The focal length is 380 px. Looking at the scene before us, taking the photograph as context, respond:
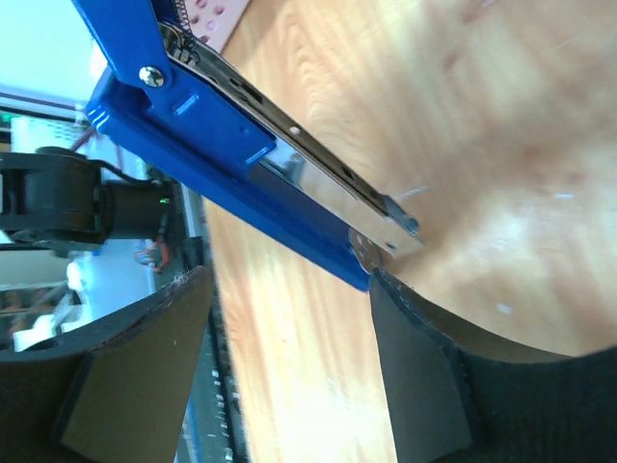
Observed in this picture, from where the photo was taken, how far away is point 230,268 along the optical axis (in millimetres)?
328

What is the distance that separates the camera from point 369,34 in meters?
0.214

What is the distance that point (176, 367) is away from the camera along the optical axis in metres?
0.110

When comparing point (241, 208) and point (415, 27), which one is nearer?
point (241, 208)

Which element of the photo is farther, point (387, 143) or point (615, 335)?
point (387, 143)

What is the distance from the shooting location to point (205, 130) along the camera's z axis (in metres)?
0.109

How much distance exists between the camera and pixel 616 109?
0.131 m

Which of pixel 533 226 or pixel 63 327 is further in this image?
pixel 63 327

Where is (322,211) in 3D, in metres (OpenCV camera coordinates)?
(0.007, -0.007, 0.156)

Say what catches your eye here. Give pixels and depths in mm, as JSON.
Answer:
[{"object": "silvery magazine", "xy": [328, 177], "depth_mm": 128}]

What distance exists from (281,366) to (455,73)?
21.7cm

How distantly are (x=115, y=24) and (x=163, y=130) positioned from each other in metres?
0.030

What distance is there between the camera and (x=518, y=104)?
0.507 ft

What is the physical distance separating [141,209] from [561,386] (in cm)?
39.5

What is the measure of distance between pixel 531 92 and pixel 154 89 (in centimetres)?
14.3

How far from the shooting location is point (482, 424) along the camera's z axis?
0.061 meters

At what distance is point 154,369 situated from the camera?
0.310 ft

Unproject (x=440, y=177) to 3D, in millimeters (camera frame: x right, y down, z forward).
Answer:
(65, -25, 181)
